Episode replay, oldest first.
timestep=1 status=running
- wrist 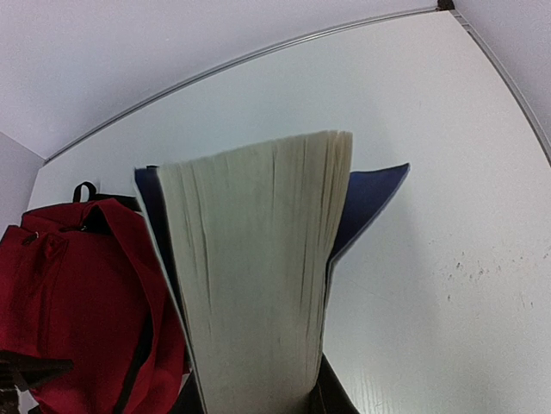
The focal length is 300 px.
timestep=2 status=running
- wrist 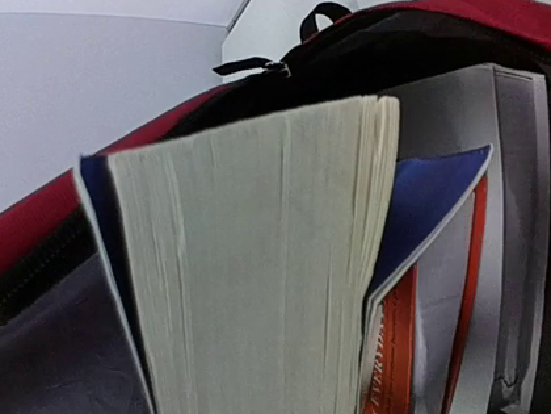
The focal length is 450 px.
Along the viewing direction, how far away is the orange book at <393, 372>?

About 197 mm.

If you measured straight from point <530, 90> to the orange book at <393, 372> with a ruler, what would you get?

About 145 mm.

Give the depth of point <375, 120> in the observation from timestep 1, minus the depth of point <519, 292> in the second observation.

166 mm.

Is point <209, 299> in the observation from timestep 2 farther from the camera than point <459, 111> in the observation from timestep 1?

No.

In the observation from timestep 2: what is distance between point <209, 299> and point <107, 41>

About 758 mm.

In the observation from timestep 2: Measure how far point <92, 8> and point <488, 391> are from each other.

About 772 mm.

